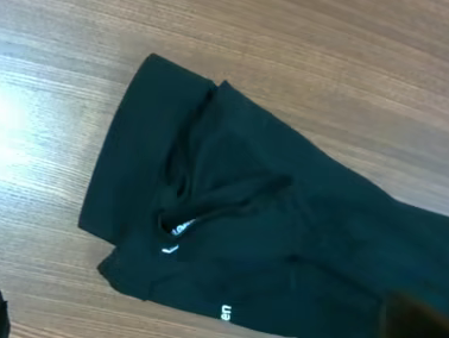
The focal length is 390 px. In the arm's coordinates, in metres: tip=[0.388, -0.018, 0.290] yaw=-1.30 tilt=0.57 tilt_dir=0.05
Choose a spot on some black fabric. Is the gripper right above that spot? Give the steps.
Black fabric: pixel (258, 235)
Where the gripper would land: (155, 233)
Gap right in the picture: about 0.103 m
Gap up in the picture: about -0.002 m
Picture right, in the arm's axes = (cos(yaw), sin(yaw)) = (cos(-1.30), sin(-1.30)) = (0.267, -0.964)
Picture up, in the arm's axes = (-sin(yaw), cos(yaw)) = (0.964, 0.267)
Move = gap right * picture right + gap up * picture up = 0.103 * (0.267, -0.964) + (-0.002) * (0.964, 0.267) = (0.026, -0.100) m
Goal = tip + move = (0.388, -0.018) + (0.026, -0.100) = (0.414, -0.118) m
Length of the move = sqrt(0.026^2 + (-0.100)^2) = 0.103 m
Lined up (within 0.02 m)? 0.103 >= 0.02, so no
